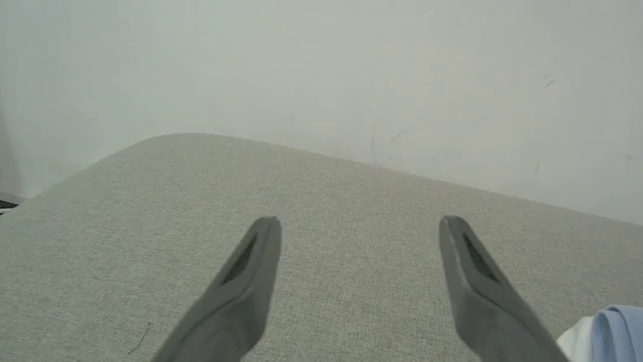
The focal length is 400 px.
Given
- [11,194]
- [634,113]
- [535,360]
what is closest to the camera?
[535,360]

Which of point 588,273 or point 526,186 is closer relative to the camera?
point 588,273

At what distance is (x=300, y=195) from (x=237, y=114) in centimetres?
35.5

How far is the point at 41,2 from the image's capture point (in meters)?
0.71

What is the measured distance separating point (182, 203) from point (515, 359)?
364 millimetres

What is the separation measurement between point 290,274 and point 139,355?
0.10 metres

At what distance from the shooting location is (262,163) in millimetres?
479

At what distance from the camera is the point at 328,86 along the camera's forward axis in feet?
2.10

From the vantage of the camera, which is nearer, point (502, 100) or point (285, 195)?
point (285, 195)

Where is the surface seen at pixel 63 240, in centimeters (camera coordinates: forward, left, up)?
(34.7, 20.4, -4.7)

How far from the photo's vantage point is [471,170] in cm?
64.0

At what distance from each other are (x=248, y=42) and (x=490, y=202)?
0.44 m

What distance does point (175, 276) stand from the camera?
30.4 cm

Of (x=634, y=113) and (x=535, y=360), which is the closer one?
(x=535, y=360)

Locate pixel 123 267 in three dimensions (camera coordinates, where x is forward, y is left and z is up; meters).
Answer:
(0.314, 0.142, -0.062)

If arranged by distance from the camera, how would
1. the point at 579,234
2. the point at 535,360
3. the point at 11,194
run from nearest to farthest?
the point at 535,360, the point at 579,234, the point at 11,194

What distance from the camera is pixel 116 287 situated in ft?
0.97

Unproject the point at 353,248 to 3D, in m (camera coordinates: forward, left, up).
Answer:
(0.333, -0.026, -0.055)

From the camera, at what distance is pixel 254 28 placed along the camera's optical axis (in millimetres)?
626

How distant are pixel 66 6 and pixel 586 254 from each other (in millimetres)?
826

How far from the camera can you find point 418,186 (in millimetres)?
444

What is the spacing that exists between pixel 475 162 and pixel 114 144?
0.68 metres

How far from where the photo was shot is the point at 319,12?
58.4cm
